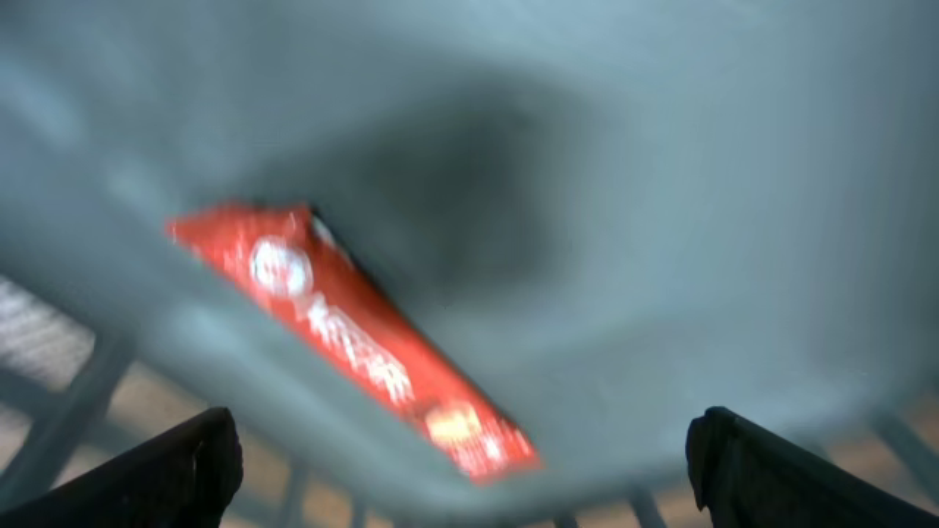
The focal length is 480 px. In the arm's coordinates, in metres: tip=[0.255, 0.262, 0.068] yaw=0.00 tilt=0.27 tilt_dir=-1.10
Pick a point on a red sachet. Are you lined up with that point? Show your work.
Red sachet: pixel (272, 250)
Where the gripper would land: (446, 267)
Error right in the image ~ -0.043 m
Error up in the image ~ 0.016 m
Image right, in the arm's axes = (cos(yaw), sin(yaw)) = (cos(0.00), sin(0.00)) = (1.000, 0.000)
Image up, in the arm's axes = (-sin(yaw), cos(yaw)) = (0.000, 1.000)
Move = error right * image right + error up * image up = -0.043 * (1.000, 0.000) + 0.016 * (0.000, 1.000) = (-0.043, 0.016) m
Goal = tip + move = (0.255, 0.262) + (-0.043, 0.016) = (0.212, 0.278) m
Length of the move = sqrt((-0.043)**2 + 0.016**2) = 0.046 m
Lined up (within 0.02 m)? 0.046 >= 0.02, so no
